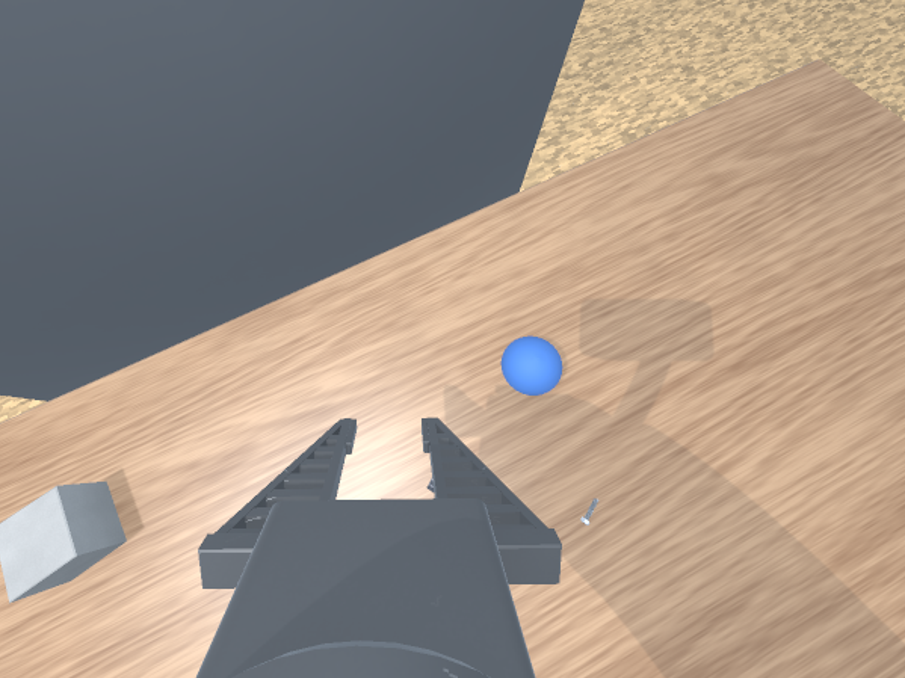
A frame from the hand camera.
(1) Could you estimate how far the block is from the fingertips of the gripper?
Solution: I'd put it at 22.1 cm.
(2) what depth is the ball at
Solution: It's 25.1 cm away.
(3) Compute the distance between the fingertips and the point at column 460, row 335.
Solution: Roughly 14.6 cm.
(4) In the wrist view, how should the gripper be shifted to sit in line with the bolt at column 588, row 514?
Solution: That's 12.3 cm right and 9.9 cm down.
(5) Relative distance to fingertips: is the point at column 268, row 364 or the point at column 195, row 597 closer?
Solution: My pick is the point at column 268, row 364.
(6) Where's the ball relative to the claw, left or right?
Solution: Right, that's it.
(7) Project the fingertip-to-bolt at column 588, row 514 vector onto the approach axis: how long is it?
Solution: 6.6 cm ahead.
